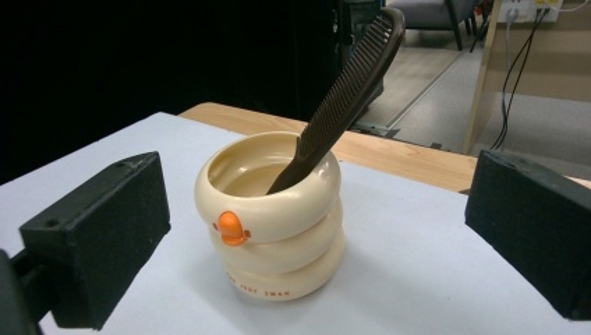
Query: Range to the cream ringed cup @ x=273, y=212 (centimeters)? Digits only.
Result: 17.7
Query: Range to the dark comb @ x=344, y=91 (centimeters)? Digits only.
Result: 18.1
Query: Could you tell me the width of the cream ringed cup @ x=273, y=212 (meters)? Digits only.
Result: 0.095
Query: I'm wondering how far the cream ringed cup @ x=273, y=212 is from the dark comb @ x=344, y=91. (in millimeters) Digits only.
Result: 83
